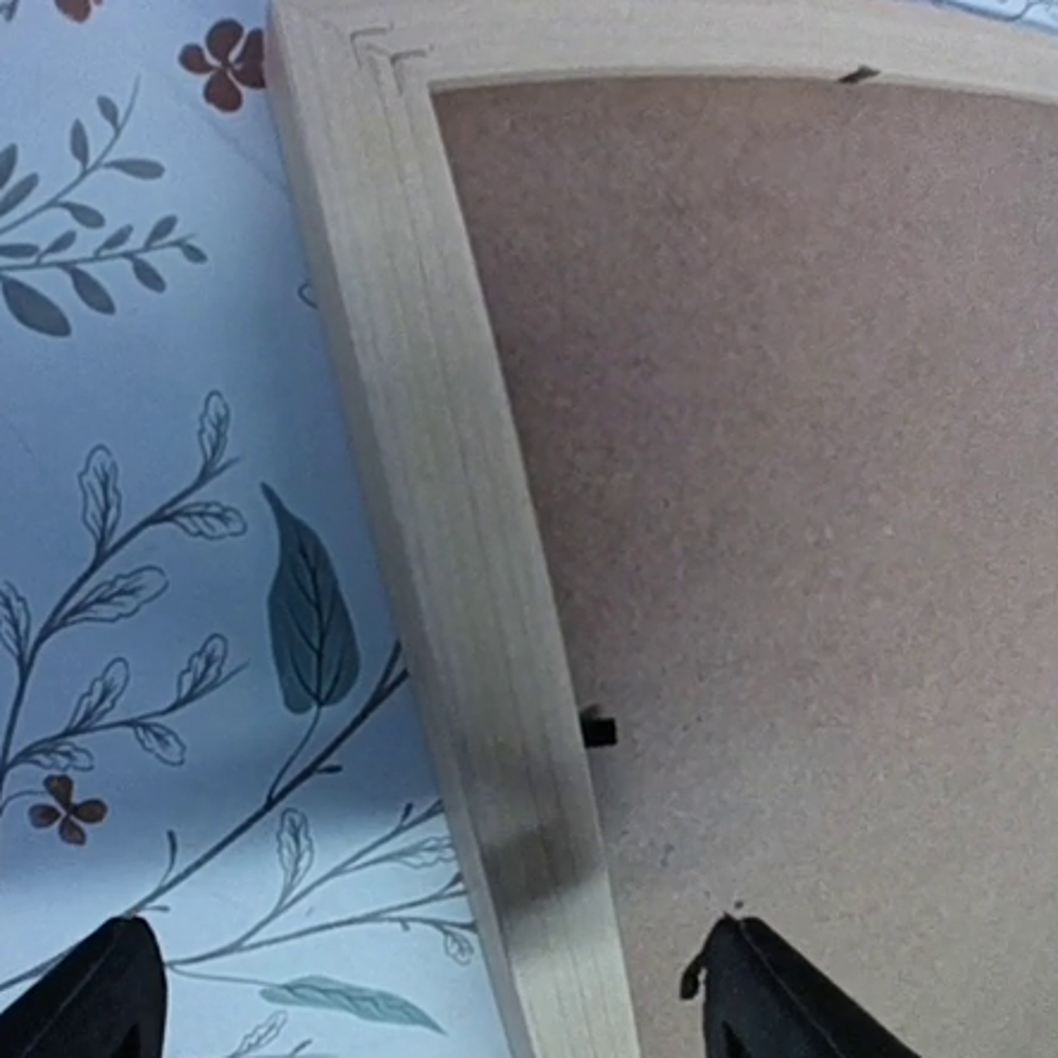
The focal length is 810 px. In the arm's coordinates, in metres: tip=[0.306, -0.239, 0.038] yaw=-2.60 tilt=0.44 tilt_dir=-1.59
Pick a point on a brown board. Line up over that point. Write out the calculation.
Brown board: pixel (849, 351)
Where the gripper would land: (381, 849)
Error right in the picture ≈ 0.076 m
Error up in the picture ≈ 0.084 m
Picture right, in the arm's axes = (cos(yaw), sin(yaw)) = (cos(-2.60), sin(-2.60)) = (-0.857, -0.516)
Picture up, in the arm's axes = (-sin(yaw), cos(yaw)) = (0.516, -0.857)
Move = error right * picture right + error up * picture up = 0.076 * (-0.857, -0.516) + 0.084 * (0.516, -0.857) = (-0.022, -0.111) m
Goal = tip + move = (0.306, -0.239) + (-0.022, -0.111) = (0.284, -0.350) m
Length of the move = sqrt((-0.022)^2 + (-0.111)^2) = 0.113 m
Lined up to begin with (within 0.02 m)? 0.113 >= 0.02, so no
